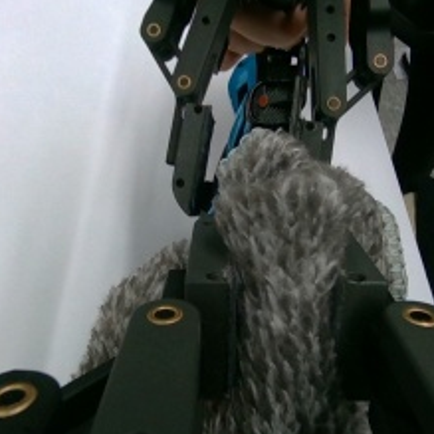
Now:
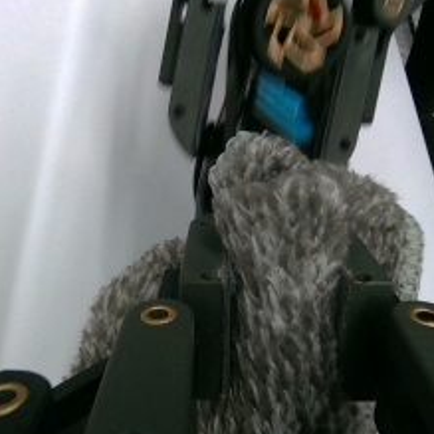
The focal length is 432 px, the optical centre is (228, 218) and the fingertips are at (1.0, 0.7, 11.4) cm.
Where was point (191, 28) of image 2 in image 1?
[187, 124]
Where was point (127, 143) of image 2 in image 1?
[144, 207]
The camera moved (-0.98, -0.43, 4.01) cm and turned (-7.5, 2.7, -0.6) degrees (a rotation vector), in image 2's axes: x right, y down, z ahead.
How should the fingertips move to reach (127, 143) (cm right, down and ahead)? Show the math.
In image 1: (144, 207)
Lens distortion: small
Without the rotation = (144, 207) rotated by (7.5, -2.7, 0.6) degrees = (122, 148)
Parallax in x = 122 − 127 = -5 px, too small to triangulate
Depth by eye ≈ 22.4 cm
Right of the camera = (x − centre x) × depth ÷ focal length = (127 − 228) × 22.4 ÷ 432 = -5.2 cm
Down from the camera = (y − centre y) × depth ÷ focal length = (143 − 218) × 22.4 ÷ 432 = -3.9 cm
Offset = (right, down, depth) − fingertips = (-5.2, -3.9, 22.4) − (1.0, 0.7, 11.4) = (-6.2, -4.6, 11.0) cm
Between the fingers? no
